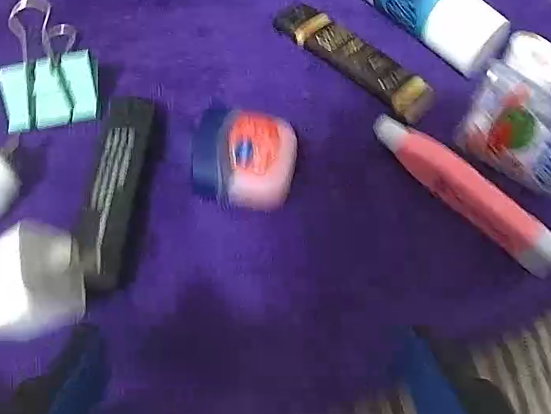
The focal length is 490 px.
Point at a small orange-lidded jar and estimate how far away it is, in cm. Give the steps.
Pixel: (249, 160)
Opposite edges: (191, 154), (295, 165)
Size in pixels = √((295 − 191)² + (165 − 154)²) = 105 px
Physical size ≈ 3.6 cm
Distance = focal length × physical size / size in pixels = 490 × 3.6 / 105 = 16.8 cm
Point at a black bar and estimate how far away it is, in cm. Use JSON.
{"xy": [118, 200], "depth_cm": 16.6}
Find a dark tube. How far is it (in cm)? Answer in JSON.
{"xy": [352, 61], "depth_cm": 20.5}
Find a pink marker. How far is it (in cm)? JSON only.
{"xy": [472, 196], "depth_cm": 16.9}
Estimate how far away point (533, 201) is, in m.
0.182
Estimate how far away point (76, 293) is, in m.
0.144
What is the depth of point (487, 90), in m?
0.175
